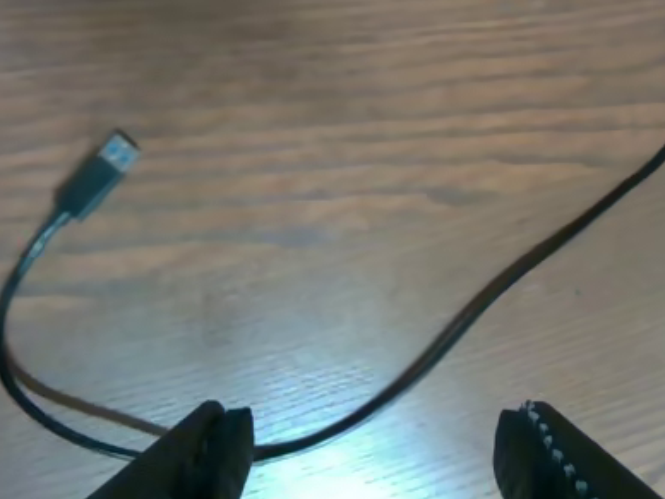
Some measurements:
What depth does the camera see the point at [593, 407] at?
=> 31.0 centimetres.
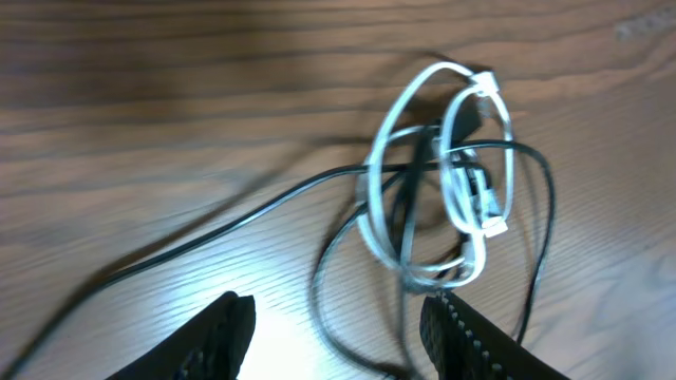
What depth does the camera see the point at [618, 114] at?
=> 28.5 centimetres.
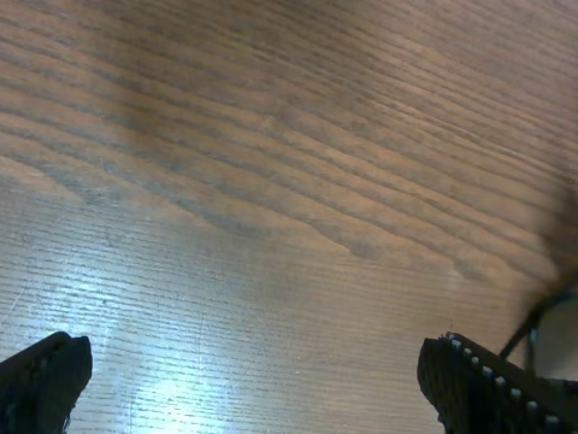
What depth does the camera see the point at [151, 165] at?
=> 20.7 centimetres.
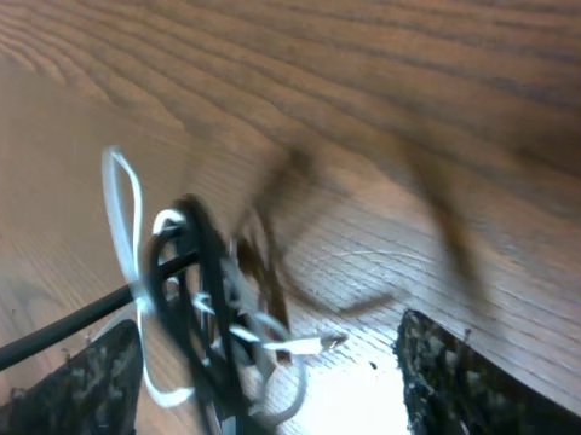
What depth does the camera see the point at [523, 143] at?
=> 14.3 centimetres.
